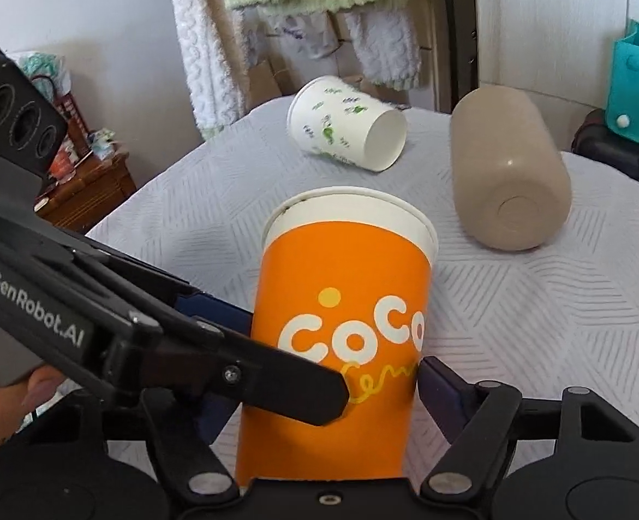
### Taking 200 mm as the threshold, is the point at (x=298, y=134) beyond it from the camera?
Yes

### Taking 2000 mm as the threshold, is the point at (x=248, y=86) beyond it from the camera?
No

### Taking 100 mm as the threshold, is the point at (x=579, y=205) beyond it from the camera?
Yes

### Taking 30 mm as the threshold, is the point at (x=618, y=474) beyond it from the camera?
Yes

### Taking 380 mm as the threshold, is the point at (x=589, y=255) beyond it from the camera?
No

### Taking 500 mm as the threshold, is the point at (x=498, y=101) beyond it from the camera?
No

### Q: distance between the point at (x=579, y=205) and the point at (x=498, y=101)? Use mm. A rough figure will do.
~101 mm

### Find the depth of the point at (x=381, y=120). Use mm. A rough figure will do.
~290 mm

